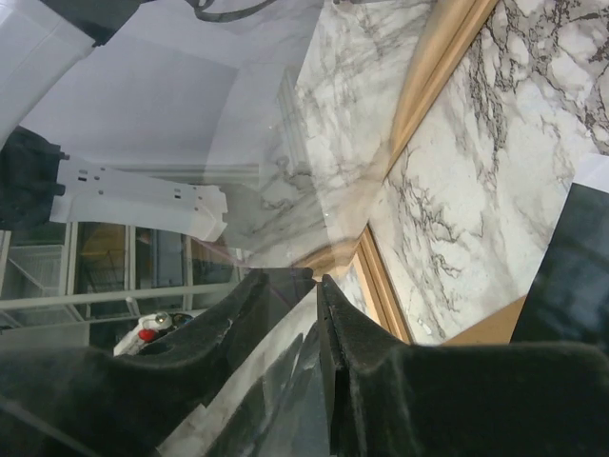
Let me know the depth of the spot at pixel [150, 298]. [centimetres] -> 213.6 cm
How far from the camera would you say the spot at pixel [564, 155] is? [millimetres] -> 208 mm
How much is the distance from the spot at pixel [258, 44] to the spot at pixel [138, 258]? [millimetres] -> 1849 mm
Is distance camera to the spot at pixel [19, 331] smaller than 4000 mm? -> Yes
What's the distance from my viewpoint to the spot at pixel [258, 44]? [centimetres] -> 61.7 cm
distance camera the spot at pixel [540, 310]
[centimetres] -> 22.0 cm
